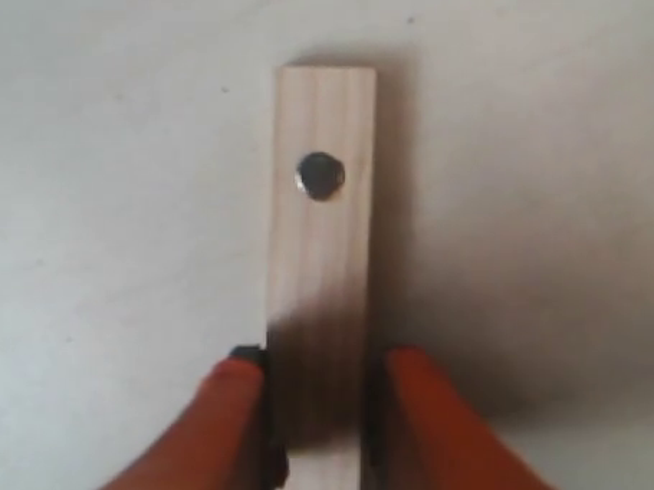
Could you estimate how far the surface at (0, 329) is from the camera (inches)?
Relative to the camera, the surface at (0, 329) sits at a depth of 5.1 in.
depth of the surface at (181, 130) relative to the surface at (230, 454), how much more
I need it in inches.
Relative to the surface at (230, 454), the surface at (181, 130) is further back by 1.3 in.
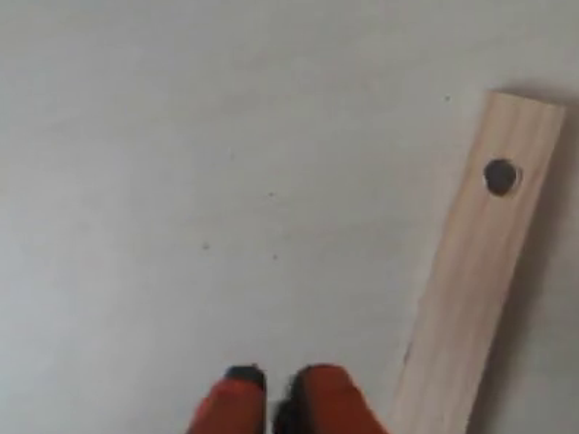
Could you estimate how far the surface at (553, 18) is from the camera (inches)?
Relative to the camera, the surface at (553, 18) sits at a depth of 6.2 in.
